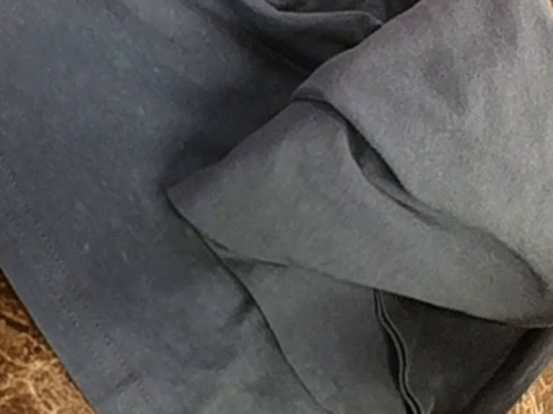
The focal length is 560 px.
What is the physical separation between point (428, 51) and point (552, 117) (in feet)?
0.172

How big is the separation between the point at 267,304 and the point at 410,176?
0.079 metres

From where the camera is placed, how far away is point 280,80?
0.755ft

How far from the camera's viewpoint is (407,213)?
0.189 m

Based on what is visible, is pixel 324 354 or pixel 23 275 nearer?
pixel 23 275

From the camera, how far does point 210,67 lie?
218 millimetres

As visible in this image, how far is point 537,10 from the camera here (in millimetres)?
178

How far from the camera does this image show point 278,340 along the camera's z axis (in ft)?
0.725

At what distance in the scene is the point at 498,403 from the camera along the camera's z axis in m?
0.273

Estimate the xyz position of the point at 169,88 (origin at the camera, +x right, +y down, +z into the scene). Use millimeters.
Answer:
(-40, -46, 207)

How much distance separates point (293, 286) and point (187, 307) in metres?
0.048

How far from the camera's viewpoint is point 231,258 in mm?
211

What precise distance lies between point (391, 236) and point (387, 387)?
95 mm

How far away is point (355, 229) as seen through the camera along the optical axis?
0.190 meters

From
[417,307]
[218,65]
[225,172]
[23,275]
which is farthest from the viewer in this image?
[417,307]

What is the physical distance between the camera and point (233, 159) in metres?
0.189

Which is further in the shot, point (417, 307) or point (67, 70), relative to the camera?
point (417, 307)

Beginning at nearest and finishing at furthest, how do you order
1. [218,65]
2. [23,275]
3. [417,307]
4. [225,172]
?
1. [23,275]
2. [225,172]
3. [218,65]
4. [417,307]

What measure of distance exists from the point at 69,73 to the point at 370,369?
18.0 cm

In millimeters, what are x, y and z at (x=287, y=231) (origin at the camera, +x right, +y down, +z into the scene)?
(4, 8, 193)

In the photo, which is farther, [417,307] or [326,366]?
[417,307]

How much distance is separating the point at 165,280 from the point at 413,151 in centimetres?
9.7

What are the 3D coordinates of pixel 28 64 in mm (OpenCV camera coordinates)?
(-85, -51, 176)
